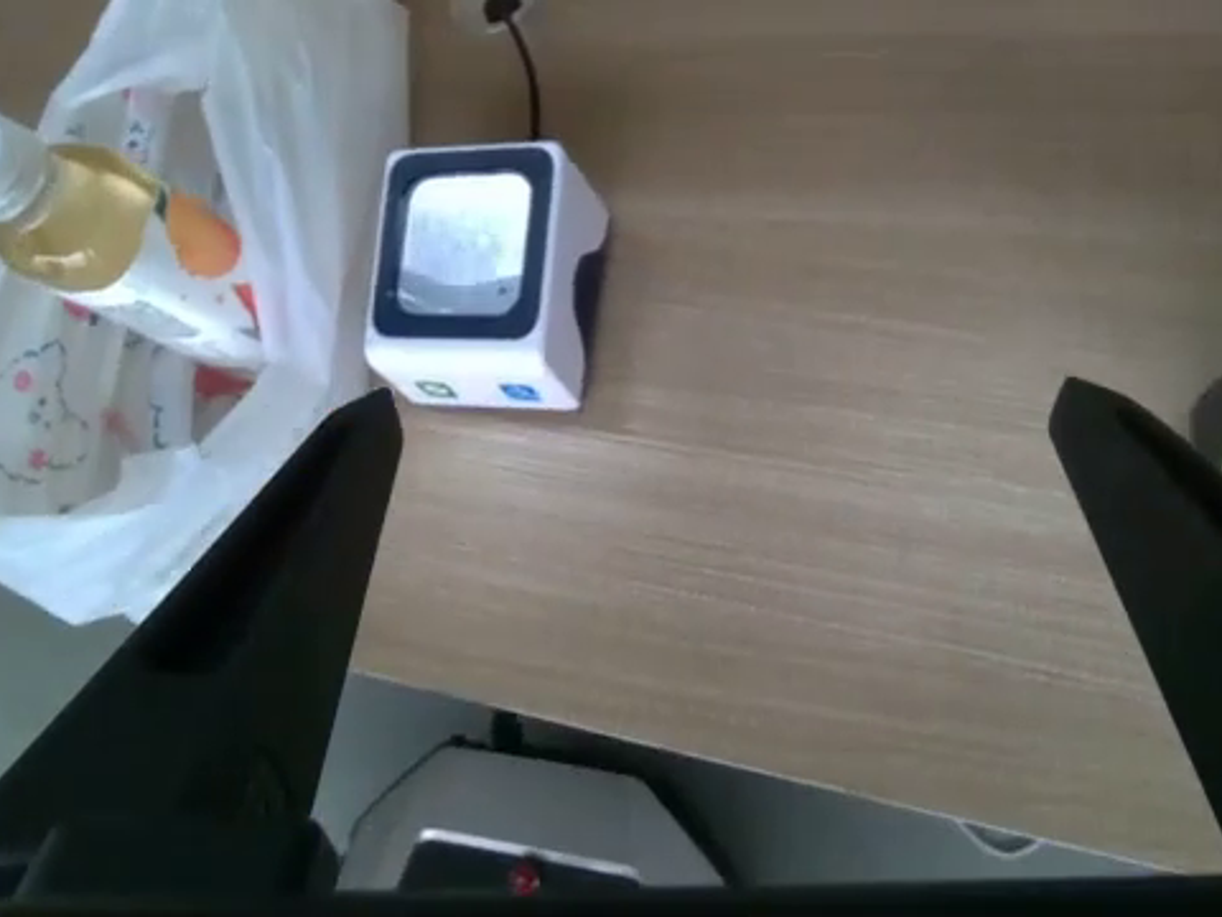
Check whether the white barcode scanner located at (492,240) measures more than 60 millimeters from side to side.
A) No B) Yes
B) Yes
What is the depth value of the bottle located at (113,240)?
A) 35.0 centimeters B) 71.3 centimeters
A) 35.0 centimeters
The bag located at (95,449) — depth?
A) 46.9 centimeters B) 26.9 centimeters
A) 46.9 centimeters
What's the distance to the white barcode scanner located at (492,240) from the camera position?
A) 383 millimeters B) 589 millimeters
A) 383 millimeters
